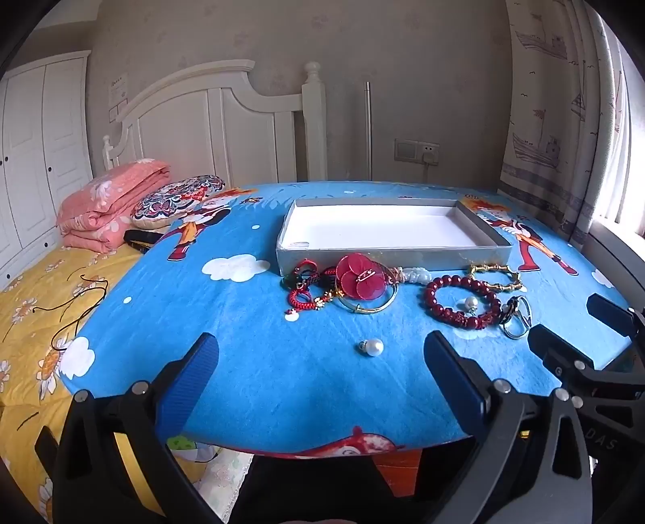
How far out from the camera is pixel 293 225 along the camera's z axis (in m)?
0.355

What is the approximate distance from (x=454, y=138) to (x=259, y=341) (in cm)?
96.2

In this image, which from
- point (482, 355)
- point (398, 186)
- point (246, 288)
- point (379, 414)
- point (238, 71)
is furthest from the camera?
point (238, 71)

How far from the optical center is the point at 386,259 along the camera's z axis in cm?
25.7

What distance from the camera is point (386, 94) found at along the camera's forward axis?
74.2 centimetres

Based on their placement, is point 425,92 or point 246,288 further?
point 425,92

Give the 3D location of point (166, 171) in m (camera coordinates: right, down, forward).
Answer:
(-0.809, -0.490, 1.050)

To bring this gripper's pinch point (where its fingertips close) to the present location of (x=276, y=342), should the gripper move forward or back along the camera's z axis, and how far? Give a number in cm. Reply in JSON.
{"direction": "forward", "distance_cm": 6.5}

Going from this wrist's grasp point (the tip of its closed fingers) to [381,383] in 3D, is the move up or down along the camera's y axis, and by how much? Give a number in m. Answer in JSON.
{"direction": "down", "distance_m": 0.048}

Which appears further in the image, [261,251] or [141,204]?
[141,204]

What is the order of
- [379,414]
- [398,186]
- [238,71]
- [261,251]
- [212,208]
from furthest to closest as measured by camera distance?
[238,71] > [398,186] > [212,208] > [261,251] > [379,414]

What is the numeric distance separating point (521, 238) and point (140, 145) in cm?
169.0

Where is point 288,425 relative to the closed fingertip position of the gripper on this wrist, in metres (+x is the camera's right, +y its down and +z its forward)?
(-0.021, 0.068, 0.004)

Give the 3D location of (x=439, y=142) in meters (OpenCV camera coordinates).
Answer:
(0.447, -0.467, 0.784)

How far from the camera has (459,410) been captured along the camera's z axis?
0.068 m

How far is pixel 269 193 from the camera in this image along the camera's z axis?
20.97 inches

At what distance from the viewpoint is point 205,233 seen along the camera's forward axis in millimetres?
389

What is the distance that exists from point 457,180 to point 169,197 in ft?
3.447

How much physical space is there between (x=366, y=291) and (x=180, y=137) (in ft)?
4.025

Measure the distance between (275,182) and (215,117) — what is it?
42.2cm

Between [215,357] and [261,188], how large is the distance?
1.730ft

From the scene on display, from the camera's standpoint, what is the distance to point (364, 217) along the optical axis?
39.0 centimetres

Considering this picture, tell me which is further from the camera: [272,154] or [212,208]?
[272,154]

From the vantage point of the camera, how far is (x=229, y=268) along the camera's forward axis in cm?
29.0

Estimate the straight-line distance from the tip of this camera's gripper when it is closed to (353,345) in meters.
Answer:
0.070

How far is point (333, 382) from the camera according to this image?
0.530 feet

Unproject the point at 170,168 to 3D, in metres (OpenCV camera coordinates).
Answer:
(-0.793, -0.508, 1.063)
